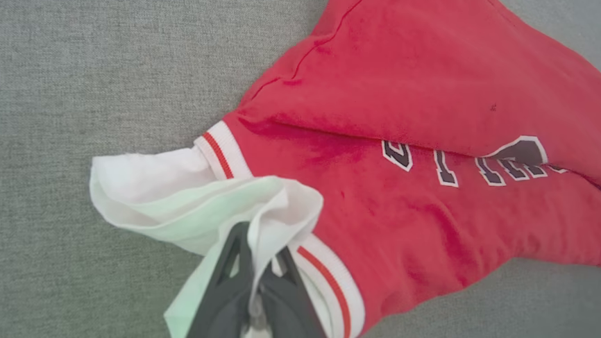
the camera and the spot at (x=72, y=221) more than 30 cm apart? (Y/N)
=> N
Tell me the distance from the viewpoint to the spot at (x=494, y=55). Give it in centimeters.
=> ~22.5 cm
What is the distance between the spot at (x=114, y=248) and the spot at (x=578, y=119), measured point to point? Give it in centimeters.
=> ~30.0 cm
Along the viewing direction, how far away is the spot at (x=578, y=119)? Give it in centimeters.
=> ~24.9 cm
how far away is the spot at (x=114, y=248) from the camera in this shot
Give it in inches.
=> ~5.5 in
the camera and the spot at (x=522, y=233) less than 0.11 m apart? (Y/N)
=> N
